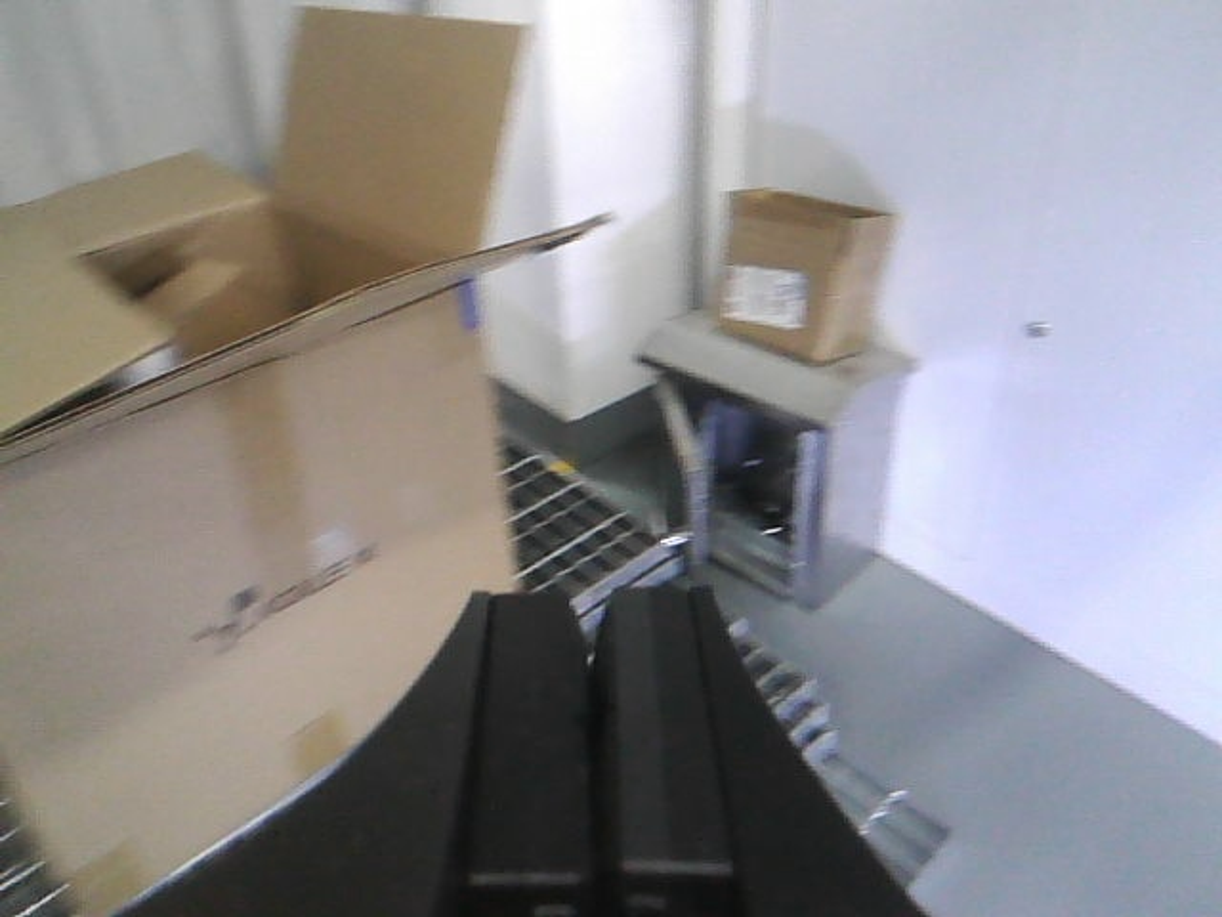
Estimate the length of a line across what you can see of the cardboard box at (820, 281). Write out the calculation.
Real size ≈ 22.6 cm
Edges: (726, 263), (876, 292)
Size in pixels = sqrt((876 - 726)^2 + (292 - 263)^2) = 153 px
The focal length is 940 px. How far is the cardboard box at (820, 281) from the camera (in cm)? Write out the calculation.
Distance from the camera = focal length * real size / size in pixels = 940 * 22.6 / 153 = 138.8 cm
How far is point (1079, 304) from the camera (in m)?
1.17
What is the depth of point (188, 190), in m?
1.25
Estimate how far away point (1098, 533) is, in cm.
127.6
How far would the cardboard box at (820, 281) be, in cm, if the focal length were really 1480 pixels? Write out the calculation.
Distance from the camera = focal length * real size / size in pixels = 1480 * 22.6 / 153 = 218.6 cm
